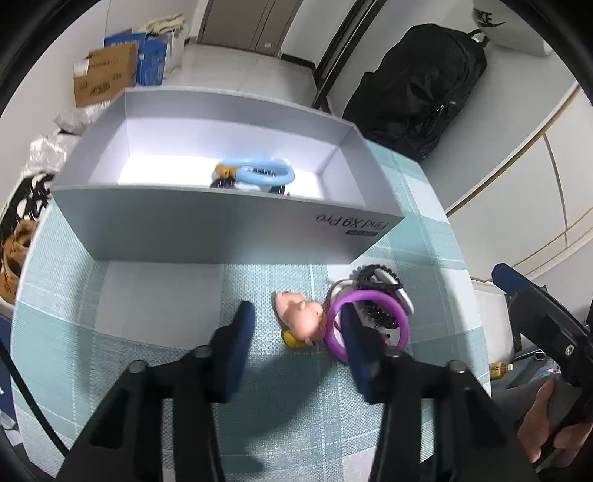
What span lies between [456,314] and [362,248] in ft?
0.48

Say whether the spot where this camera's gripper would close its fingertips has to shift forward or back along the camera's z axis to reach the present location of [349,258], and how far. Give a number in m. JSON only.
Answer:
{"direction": "forward", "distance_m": 0.028}

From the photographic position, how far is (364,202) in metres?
0.15

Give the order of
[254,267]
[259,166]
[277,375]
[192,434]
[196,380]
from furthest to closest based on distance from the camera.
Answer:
[259,166]
[254,267]
[277,375]
[196,380]
[192,434]

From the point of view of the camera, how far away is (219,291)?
0.12 metres

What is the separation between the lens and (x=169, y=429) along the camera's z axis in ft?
0.25

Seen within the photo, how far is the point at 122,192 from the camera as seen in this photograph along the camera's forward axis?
0.07m

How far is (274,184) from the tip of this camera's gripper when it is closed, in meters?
0.08

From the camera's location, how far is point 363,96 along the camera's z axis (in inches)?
18.20

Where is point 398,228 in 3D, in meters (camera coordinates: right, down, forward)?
(0.104, -0.024, 0.214)

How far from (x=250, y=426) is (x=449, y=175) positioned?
53.8 cm

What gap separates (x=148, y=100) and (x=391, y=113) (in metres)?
0.46

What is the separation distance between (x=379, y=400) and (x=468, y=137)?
52.6 cm

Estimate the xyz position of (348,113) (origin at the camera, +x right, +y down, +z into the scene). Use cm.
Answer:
(14.3, -38.0, 52.8)

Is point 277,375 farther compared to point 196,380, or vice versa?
point 277,375

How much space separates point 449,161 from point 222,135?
0.48 meters

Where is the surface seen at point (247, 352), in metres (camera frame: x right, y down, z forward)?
(-0.022, 0.045, 0.096)

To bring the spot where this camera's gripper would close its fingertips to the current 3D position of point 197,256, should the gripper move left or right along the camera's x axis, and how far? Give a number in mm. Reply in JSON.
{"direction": "left", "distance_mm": 54}

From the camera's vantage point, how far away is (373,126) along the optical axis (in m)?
0.44

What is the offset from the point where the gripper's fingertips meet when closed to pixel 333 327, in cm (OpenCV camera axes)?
(2.3, 1.0, 0.1)

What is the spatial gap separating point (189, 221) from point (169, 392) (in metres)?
0.07

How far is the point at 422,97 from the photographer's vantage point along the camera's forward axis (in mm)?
318

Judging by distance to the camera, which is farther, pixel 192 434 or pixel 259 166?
pixel 259 166

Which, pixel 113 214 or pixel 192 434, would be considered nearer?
pixel 192 434

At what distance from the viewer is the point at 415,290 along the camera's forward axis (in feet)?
0.60

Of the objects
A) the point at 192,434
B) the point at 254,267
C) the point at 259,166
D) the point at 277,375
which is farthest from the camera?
the point at 259,166

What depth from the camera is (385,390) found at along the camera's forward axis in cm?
6.4
